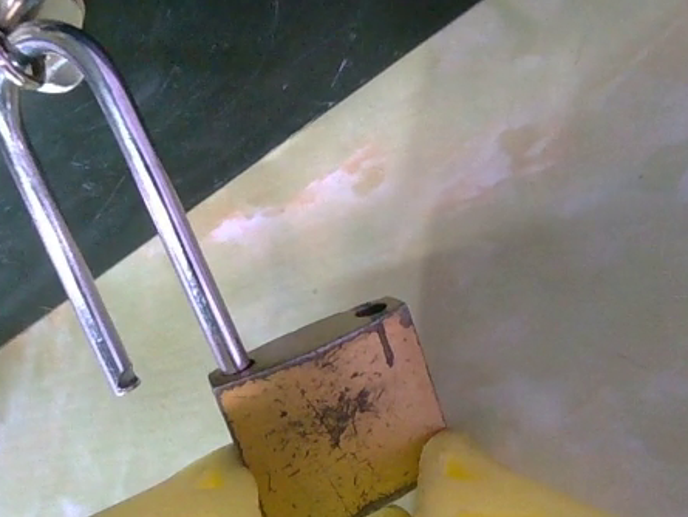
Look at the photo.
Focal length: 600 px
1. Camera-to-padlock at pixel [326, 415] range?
The camera is 0.080 meters from the padlock at pixel [326, 415].
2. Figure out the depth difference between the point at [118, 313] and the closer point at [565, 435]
0.051 meters farther.
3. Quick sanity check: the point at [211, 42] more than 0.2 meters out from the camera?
No
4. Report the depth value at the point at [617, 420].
I'd estimate 0.085 meters.
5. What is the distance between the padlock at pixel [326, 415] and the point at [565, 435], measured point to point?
I'd say 0.035 meters.
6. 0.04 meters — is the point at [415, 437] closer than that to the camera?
No
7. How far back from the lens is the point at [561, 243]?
Close to 0.094 meters.
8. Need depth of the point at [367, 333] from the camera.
0.082 meters or so.
